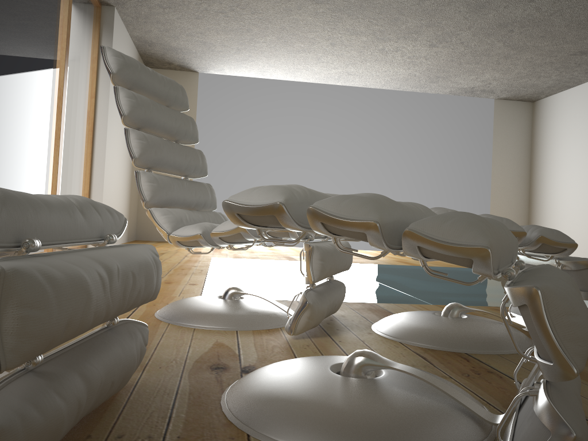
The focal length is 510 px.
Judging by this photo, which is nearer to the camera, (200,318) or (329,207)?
(329,207)

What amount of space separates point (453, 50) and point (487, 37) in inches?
19.6

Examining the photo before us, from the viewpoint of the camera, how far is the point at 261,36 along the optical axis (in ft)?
18.9

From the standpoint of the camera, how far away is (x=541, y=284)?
67 centimetres

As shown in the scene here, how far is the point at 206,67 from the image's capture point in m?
7.07

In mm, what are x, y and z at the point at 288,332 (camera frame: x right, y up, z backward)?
(-17, -397, -1583)

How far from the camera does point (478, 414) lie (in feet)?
3.02

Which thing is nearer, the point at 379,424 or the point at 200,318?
the point at 379,424

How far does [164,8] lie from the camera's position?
16.8ft

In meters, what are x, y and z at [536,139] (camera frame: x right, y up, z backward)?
(3.77, 1.03, -7.91)

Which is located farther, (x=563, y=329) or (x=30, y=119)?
(x=30, y=119)

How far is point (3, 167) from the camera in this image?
3.11m

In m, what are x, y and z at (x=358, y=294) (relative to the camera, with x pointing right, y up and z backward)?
(0.34, -0.47, -2.68)

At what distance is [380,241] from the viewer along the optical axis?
2.56ft

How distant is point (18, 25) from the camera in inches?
126

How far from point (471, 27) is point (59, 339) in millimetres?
5407

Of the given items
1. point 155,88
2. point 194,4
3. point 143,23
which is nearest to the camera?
point 155,88

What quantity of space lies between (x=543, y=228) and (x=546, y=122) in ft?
22.8

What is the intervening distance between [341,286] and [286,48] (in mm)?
4670

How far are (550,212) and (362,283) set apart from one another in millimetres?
5405

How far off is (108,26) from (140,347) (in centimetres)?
486

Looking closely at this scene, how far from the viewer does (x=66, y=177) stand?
14.3ft

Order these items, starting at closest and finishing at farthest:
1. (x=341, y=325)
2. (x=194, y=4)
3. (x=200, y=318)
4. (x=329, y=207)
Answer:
(x=329, y=207)
(x=200, y=318)
(x=341, y=325)
(x=194, y=4)
